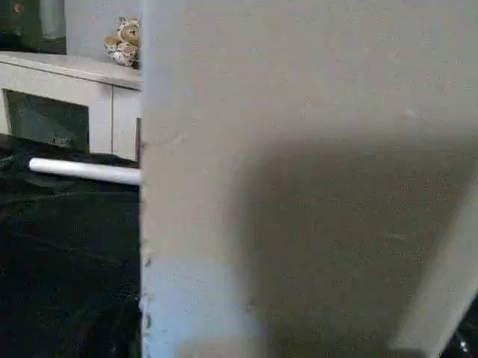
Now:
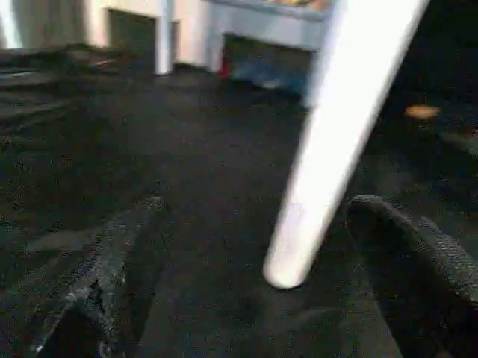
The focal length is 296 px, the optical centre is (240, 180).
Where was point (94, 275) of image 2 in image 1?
on the gripper
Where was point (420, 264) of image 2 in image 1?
on the gripper
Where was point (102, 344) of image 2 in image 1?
on the gripper
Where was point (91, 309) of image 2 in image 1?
on the gripper
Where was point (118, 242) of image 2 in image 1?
on the gripper
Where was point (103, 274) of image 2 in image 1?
on the gripper
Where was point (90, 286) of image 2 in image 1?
on the gripper
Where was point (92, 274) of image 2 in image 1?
on the gripper
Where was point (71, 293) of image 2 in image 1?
on the gripper
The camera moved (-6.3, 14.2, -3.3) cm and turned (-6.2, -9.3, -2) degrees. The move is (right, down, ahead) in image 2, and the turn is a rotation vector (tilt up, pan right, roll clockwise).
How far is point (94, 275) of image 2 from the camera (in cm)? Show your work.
Match in image 1: it moves with the camera, so can't triangulate
Estimated depth ≈ 6.0 cm
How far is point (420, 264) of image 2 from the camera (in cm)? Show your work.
Match in image 1: it moves with the camera, so can't triangulate
Estimated depth ≈ 6.9 cm
